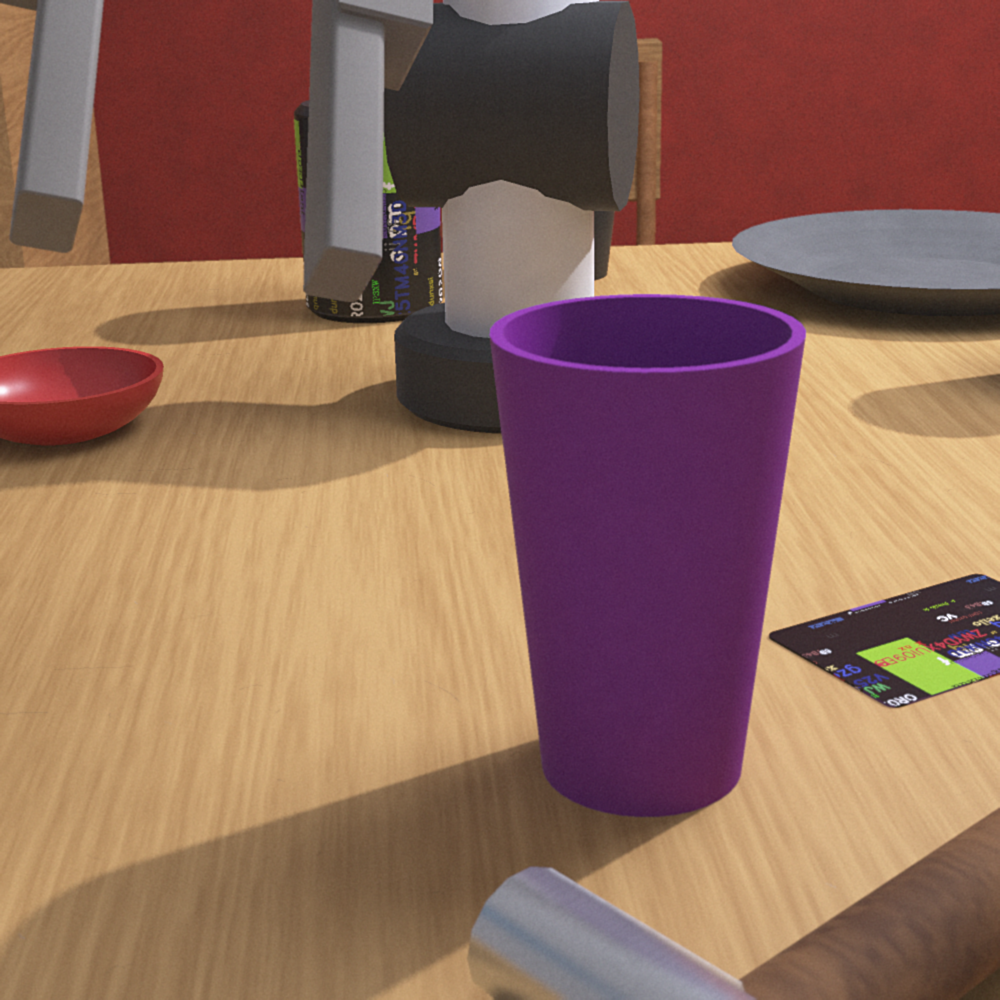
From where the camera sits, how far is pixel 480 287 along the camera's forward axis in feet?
2.132

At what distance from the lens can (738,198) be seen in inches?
114.05

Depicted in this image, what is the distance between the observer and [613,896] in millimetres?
342

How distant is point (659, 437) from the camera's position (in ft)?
1.079

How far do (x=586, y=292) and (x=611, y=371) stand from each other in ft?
1.130

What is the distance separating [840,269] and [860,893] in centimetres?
62.1

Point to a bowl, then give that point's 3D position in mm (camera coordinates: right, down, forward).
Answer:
(70, 382), at (-188, -51, 692)

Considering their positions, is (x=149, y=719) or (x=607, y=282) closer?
(x=149, y=719)

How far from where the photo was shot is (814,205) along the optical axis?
291.1 centimetres

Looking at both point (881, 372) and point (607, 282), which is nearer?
point (881, 372)

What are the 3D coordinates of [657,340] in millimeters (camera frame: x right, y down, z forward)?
(39, -39, 388)

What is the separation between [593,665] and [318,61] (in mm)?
161

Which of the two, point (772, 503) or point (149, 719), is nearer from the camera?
point (772, 503)

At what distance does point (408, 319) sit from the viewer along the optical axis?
689 mm

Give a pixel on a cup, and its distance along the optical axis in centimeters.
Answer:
(645, 532), 33.9 centimeters

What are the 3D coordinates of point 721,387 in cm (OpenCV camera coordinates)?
(4.6, -2.3, 32.7)

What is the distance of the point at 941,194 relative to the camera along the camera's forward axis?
2.921 m

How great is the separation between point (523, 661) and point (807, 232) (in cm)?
56.4

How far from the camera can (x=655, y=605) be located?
346mm
